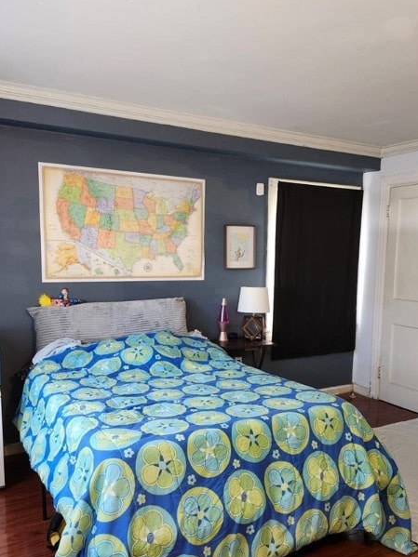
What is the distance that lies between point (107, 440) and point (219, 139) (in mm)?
2756

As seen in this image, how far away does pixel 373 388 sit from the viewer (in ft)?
16.0

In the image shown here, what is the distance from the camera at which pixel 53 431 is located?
233 cm

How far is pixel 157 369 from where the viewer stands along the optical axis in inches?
121

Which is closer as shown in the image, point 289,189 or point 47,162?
point 47,162

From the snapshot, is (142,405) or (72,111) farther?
(72,111)

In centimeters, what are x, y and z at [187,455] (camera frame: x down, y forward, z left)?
(74, 194, 9)

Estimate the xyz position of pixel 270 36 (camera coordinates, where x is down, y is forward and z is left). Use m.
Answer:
(-1.18, 2.40, -0.30)

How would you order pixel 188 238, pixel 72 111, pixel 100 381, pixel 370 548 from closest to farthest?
pixel 370 548, pixel 100 381, pixel 72 111, pixel 188 238

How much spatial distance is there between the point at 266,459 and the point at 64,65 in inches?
95.8

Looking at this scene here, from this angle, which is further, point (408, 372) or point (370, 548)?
point (408, 372)

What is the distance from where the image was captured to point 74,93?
10.9 feet

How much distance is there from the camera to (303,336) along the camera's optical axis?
4.70 meters

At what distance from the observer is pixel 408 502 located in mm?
2516

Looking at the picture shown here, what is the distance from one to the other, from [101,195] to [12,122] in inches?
30.2

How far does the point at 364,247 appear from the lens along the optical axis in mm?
5026

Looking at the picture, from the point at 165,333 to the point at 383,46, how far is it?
2230mm

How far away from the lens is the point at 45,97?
3.29m

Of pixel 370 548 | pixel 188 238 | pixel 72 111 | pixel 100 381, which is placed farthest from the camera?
pixel 188 238

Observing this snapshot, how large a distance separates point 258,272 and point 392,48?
92.6 inches

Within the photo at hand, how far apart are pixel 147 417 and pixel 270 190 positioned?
2.88 meters

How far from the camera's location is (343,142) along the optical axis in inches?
176

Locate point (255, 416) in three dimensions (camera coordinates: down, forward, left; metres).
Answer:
(0.65, 2.20, -0.22)
